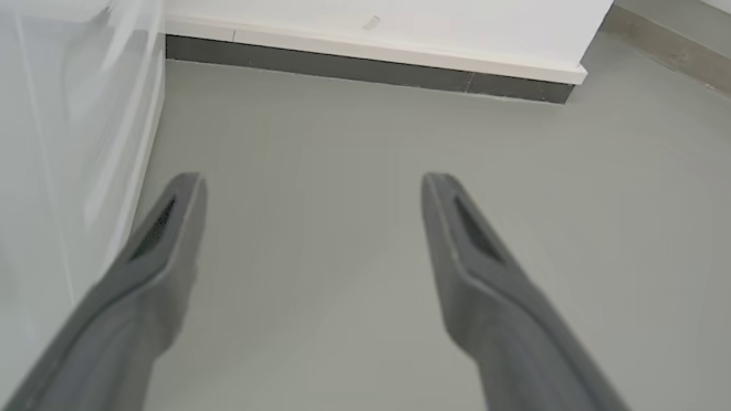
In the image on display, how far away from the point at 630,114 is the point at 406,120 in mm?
438

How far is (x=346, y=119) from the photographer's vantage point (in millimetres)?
831

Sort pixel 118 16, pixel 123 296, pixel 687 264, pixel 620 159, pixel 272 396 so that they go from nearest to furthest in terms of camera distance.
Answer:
pixel 123 296 < pixel 118 16 < pixel 272 396 < pixel 687 264 < pixel 620 159

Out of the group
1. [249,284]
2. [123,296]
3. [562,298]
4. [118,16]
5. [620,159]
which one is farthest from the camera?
[620,159]

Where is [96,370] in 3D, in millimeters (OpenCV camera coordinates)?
(-35, 21, 69)

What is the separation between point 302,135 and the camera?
30.82 inches

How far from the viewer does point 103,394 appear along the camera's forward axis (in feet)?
0.22

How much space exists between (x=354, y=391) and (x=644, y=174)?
614mm

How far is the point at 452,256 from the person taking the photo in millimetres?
94

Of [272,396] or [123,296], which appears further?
[272,396]

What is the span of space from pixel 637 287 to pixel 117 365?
75.7cm

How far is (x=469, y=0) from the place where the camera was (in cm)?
83.2

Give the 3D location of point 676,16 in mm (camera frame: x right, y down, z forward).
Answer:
(695, -428, 1260)

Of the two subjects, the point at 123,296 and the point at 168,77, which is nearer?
the point at 123,296

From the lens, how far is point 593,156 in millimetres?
902

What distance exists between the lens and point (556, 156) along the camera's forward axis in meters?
0.88

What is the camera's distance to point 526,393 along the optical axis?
7.5 centimetres

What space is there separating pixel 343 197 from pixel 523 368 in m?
0.64

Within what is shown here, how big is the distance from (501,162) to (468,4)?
0.25 metres

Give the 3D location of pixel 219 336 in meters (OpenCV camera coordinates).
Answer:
(-0.146, 0.130, 0.545)

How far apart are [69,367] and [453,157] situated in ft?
2.54

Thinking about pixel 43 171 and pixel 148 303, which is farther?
pixel 43 171

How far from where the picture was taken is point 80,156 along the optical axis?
0.35 metres
